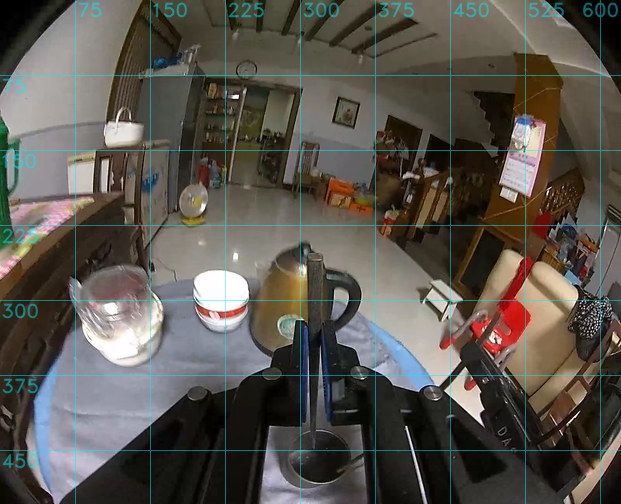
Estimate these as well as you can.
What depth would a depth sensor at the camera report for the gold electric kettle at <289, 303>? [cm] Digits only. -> 42
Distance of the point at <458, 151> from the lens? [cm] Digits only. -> 434
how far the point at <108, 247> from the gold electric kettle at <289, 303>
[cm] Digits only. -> 64
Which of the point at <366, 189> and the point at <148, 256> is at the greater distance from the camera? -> point at <366, 189>
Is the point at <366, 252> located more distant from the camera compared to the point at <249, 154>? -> no
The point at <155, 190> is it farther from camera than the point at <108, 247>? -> yes
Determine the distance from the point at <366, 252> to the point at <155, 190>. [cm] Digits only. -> 230
